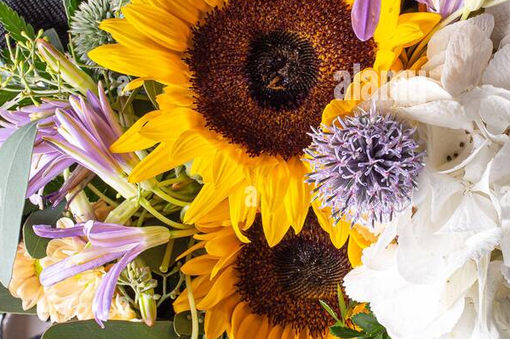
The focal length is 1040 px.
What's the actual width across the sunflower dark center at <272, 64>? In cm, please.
7.8 centimetres
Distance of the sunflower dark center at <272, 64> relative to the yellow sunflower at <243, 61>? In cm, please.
1.2 centimetres
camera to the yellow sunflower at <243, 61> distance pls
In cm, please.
44.6 centimetres
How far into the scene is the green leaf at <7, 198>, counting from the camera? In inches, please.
17.6 inches
